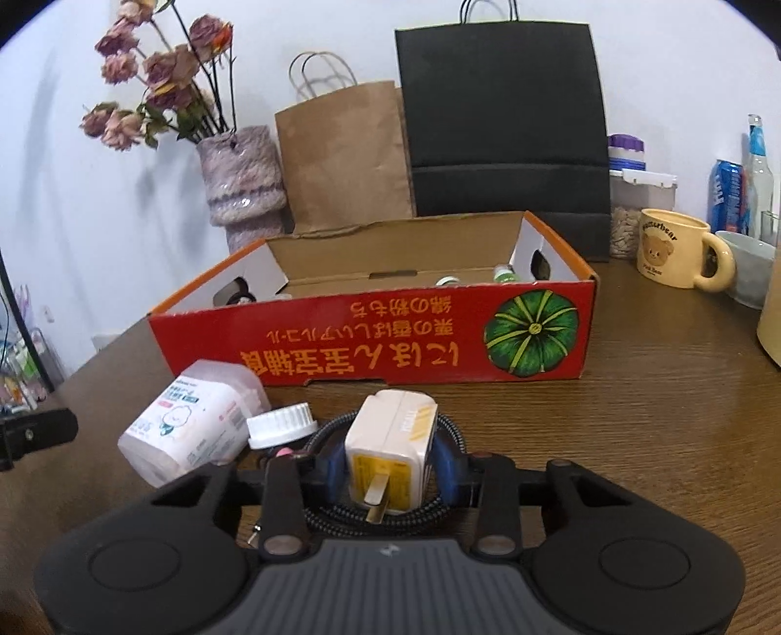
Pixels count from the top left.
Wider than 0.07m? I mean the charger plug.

No.

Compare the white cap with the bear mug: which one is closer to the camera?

The white cap.

